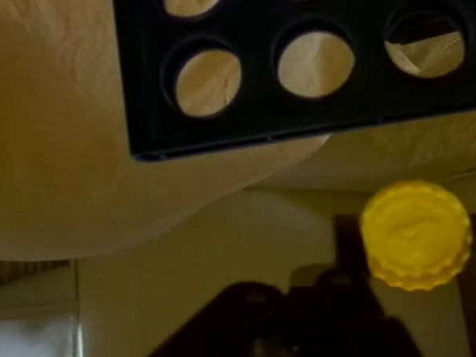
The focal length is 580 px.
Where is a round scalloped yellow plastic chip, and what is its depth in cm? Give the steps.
Location: (415, 219)
Edge pixels: (406, 182), (428, 289)
Apparent size = √((428 - 406)² + (289 - 182)²) = 109 px
True size ≈ 3.0 cm
Distance from the camera = focal length × true size / apparent size = 580 × 3.0 / 109 = 16.0 cm
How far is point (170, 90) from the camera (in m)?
0.19
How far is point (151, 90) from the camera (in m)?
0.18
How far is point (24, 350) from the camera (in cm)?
118.8
